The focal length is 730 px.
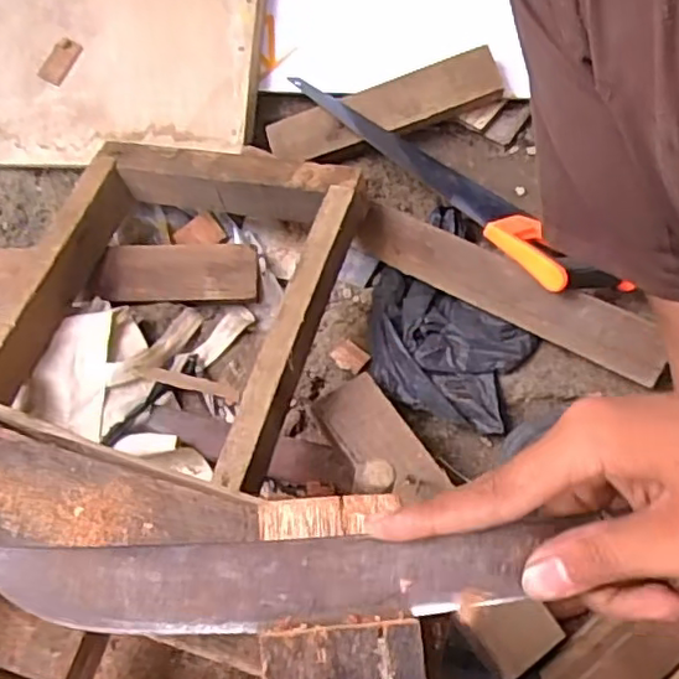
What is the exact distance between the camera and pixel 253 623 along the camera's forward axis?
26.7 centimetres

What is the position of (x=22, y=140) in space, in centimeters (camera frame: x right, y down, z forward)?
(-37.0, -23.3, 85.0)

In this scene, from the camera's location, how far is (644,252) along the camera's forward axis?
0.466m

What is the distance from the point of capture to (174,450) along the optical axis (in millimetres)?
682

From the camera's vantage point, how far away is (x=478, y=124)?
0.853m

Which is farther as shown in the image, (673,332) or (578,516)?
(673,332)

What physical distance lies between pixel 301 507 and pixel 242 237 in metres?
0.585

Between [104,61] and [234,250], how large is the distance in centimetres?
29.0

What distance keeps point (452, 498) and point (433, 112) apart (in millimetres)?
639

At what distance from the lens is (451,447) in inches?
29.02

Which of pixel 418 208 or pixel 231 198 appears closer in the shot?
pixel 231 198

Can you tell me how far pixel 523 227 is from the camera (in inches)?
29.00

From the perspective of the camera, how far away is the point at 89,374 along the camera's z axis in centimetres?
71.7

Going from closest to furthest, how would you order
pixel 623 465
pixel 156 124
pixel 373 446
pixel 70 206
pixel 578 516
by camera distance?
1. pixel 623 465
2. pixel 578 516
3. pixel 373 446
4. pixel 70 206
5. pixel 156 124

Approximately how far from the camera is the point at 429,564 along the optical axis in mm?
275

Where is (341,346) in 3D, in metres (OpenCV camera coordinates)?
(0.002, 0.007, 0.753)

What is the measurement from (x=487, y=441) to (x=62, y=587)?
0.531 metres

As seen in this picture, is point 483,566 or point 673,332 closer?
point 483,566

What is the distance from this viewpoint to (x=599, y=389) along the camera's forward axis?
2.406 feet

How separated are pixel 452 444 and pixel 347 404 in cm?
12.4

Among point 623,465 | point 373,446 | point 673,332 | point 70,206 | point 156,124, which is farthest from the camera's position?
point 156,124

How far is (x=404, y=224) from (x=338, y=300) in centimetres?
12.0

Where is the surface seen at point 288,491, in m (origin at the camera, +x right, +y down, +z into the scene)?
(-0.050, 0.148, 0.710)
